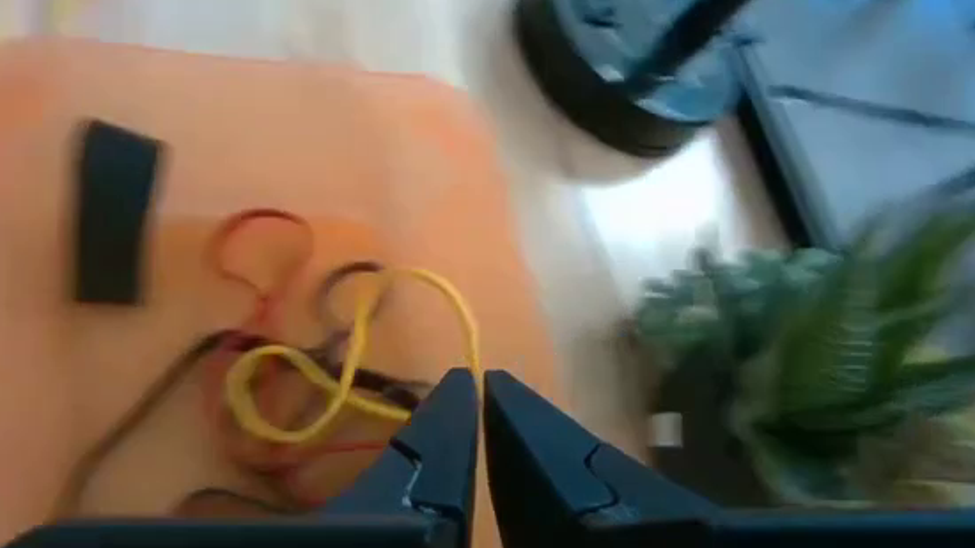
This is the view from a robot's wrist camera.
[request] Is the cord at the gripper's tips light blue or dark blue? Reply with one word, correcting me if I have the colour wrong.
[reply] Yellow
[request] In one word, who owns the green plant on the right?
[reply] Unknown
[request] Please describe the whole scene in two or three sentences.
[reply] A dark gripper points at a tangle of yellow, red and dark cords lying on an orange surface, with a black block-like object to the left. Green plants are on the right, and a round object with a dark rim and a bluish top is near the top. Much of the picture is blurry.
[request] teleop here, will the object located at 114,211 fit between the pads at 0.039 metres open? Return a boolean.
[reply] true
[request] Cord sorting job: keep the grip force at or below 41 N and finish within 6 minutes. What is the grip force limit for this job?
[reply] 41 N
